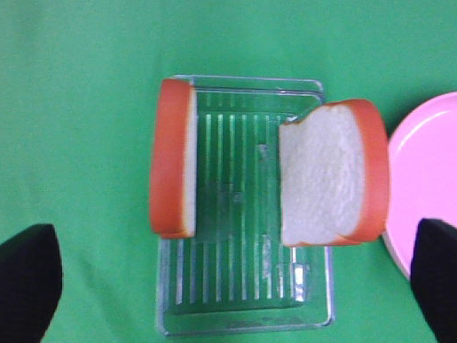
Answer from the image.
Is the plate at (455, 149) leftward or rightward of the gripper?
right

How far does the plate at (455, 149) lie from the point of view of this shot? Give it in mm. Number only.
432

